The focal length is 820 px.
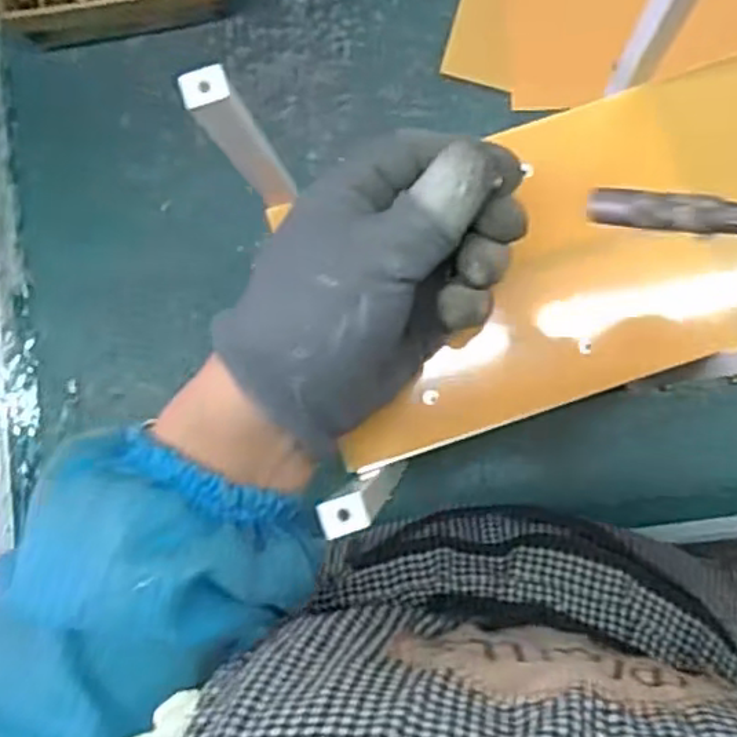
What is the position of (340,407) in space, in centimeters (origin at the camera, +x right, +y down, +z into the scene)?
(-0.9, 1.3, 29.0)

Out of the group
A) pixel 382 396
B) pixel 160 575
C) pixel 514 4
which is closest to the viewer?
pixel 160 575

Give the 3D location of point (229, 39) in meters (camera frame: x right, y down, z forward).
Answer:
(-0.090, -0.219, 0.547)

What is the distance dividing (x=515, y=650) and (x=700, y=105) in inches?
8.94

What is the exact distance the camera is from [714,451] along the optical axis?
503 millimetres

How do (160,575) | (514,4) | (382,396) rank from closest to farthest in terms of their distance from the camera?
(160,575) → (382,396) → (514,4)

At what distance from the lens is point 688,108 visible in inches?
12.80

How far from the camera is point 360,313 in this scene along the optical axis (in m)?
0.273

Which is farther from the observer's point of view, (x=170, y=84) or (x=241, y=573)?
(x=170, y=84)

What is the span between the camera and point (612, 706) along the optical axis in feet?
0.791

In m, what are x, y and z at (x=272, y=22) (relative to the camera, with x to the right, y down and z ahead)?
(-0.062, -0.230, 0.543)

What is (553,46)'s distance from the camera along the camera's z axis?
50.9 cm

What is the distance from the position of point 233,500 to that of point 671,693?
157 mm

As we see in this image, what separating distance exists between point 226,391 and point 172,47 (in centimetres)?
35.6

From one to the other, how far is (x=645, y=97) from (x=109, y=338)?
14.53 inches

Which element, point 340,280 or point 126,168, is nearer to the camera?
point 340,280

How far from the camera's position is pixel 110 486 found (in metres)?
0.269

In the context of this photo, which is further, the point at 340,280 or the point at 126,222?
the point at 126,222

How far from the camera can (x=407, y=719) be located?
23.1cm

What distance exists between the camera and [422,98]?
532mm

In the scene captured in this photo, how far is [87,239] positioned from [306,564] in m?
0.329

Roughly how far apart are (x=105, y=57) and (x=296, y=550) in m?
0.398

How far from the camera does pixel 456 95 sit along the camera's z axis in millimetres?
529
